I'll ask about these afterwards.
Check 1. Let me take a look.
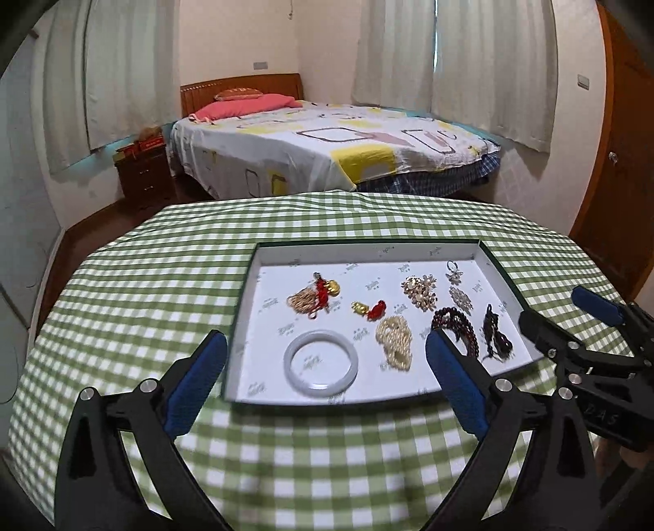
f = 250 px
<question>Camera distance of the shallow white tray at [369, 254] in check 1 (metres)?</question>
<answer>0.34</answer>
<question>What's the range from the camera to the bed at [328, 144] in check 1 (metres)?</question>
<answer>0.62</answer>
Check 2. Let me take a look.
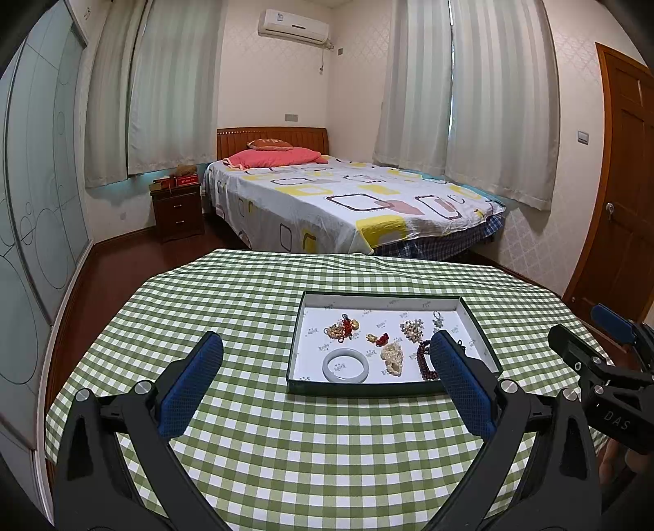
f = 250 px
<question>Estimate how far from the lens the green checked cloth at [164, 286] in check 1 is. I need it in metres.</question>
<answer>0.30</answer>
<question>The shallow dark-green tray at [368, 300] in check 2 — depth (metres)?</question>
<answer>0.48</answer>
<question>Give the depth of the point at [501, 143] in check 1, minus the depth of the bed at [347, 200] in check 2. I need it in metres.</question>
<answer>0.26</answer>
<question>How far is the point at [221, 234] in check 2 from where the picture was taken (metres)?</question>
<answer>2.10</answer>
